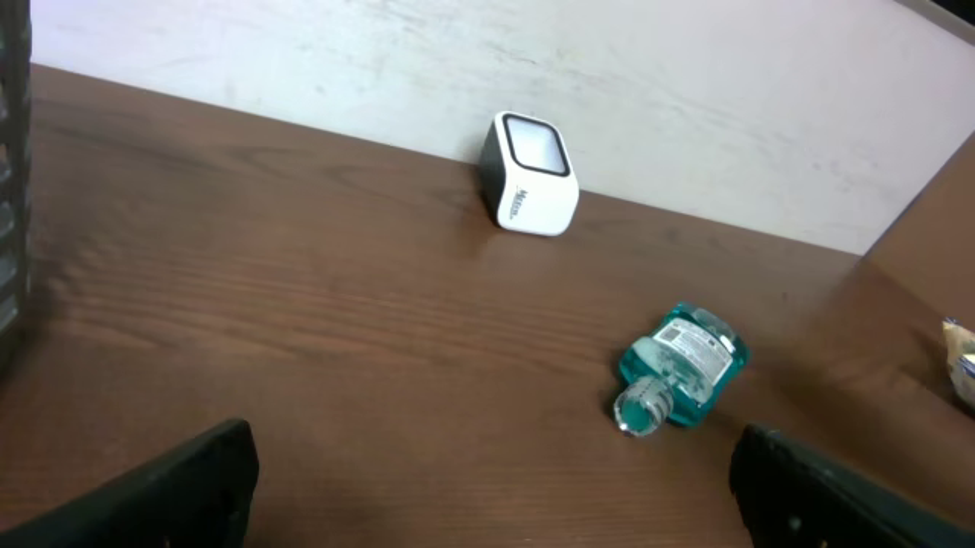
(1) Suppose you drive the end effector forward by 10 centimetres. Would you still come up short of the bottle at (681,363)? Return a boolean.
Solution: True
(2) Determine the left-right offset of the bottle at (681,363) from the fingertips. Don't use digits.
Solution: Fourteen centimetres right.
